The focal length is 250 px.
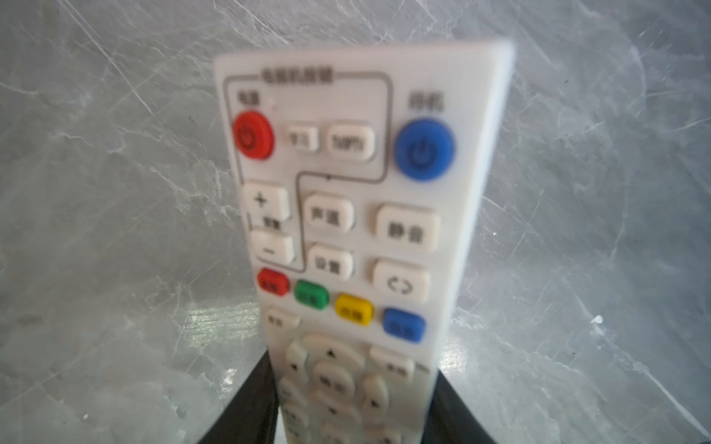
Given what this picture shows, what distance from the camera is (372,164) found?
4.2cm

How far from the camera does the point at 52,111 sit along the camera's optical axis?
161 mm

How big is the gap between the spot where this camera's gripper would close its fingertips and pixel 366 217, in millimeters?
70

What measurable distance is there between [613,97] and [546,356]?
0.814 feet

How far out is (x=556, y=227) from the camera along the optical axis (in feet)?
0.74

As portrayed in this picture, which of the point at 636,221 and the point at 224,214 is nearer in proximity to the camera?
the point at 224,214

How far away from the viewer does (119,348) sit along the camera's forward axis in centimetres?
15.8

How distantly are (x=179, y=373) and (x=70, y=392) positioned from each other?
0.198ft

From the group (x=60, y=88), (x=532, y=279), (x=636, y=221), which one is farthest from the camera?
(x=636, y=221)

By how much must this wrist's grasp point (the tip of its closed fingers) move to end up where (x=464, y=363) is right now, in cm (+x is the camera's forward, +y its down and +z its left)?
(10.6, 5.9, -9.6)

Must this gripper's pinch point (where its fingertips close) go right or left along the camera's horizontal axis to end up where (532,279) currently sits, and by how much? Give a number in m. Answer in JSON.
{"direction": "right", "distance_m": 0.164}

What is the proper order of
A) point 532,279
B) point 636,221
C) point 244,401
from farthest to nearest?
point 636,221 > point 532,279 > point 244,401

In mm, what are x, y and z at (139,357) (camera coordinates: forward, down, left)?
(160, 84, 133)

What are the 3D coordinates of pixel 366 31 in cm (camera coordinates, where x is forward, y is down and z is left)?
(20.6, -14.4, -1.7)

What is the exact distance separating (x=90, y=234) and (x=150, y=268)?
0.04 m

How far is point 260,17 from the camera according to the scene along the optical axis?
19.0 cm

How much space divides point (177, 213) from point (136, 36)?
0.12m

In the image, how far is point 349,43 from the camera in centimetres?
20.2

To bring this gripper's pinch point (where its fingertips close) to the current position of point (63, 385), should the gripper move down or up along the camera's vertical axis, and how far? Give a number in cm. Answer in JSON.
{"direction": "down", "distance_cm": 4.5}

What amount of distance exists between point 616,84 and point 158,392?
0.47 meters

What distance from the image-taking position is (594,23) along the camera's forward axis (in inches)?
10.02

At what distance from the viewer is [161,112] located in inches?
6.80

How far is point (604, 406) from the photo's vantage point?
0.726 feet

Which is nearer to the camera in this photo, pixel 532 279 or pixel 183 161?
pixel 183 161

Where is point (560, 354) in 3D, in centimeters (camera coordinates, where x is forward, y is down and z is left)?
(21.7, 11.2, -18.7)

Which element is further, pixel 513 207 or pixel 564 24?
pixel 564 24

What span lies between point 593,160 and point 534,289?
5.32 inches
